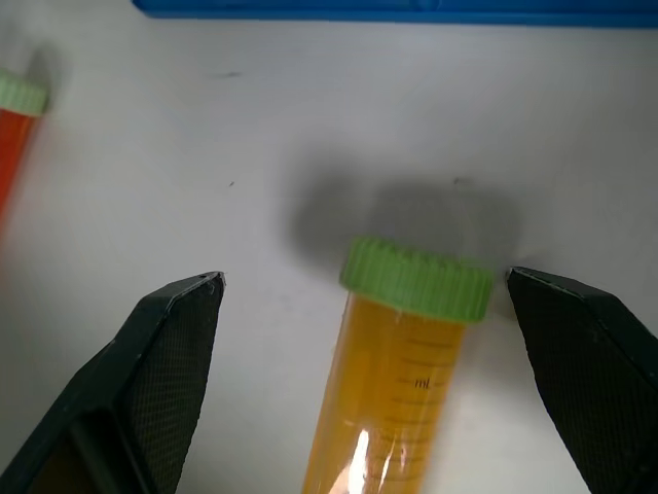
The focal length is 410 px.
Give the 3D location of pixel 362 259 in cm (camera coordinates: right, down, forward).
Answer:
(0.9, 0.4, 9.8)

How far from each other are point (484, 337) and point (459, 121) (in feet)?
0.194

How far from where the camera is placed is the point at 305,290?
0.423 feet

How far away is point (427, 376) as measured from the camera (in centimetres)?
9.6

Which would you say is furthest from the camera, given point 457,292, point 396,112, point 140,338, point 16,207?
point 16,207

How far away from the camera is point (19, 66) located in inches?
7.50

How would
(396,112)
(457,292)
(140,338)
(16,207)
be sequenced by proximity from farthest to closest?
(16,207) → (396,112) → (457,292) → (140,338)

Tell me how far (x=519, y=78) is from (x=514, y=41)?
0.41 inches

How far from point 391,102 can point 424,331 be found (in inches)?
2.69

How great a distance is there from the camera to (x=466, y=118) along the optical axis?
11.3 cm

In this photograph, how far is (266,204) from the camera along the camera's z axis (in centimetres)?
13.7

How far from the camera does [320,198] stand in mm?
129

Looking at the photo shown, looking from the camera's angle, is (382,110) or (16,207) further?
(16,207)

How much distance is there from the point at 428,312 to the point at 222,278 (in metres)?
0.052

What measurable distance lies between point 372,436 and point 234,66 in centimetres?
12.8

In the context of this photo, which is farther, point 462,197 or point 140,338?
point 462,197

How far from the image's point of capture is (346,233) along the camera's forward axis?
0.125 m

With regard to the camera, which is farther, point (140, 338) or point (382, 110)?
point (382, 110)

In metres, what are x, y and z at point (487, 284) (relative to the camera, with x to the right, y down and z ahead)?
(0.038, 0.010, 0.093)

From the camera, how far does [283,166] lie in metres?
0.135

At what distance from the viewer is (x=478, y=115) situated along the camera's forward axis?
0.112m

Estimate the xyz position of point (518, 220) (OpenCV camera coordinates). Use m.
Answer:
(0.051, -0.006, 0.106)
